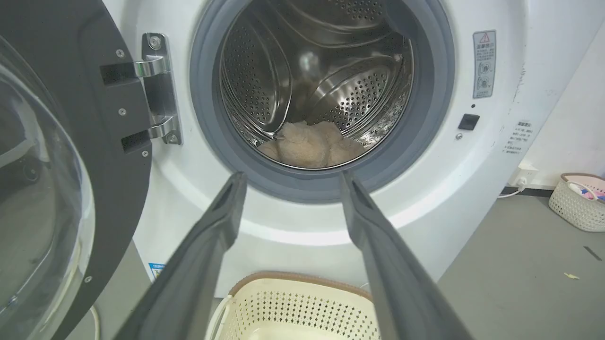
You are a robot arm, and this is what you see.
Work out whether the point at (498, 71) or the point at (523, 265) is the more distant one.
A: the point at (498, 71)
B: the point at (523, 265)
B
Which one is closer up, the point at (345, 289) or the point at (486, 168)?
A: the point at (486, 168)
B: the point at (345, 289)
A
Give me the depth of the point at (148, 33).
A: 26.0 centimeters
B: 45.9 centimeters
C: 81.2 centimeters
A
The point at (152, 97) and the point at (326, 240): which one is nearer to the camera?
A: the point at (326, 240)
B: the point at (152, 97)
B
Estimate, in the real 3D scene, the distance from the point at (345, 289) to the point at (148, 33).
A: 50.6 centimeters
B: 29.0 centimeters
C: 16.6 centimeters
D: 88.2 centimeters
A
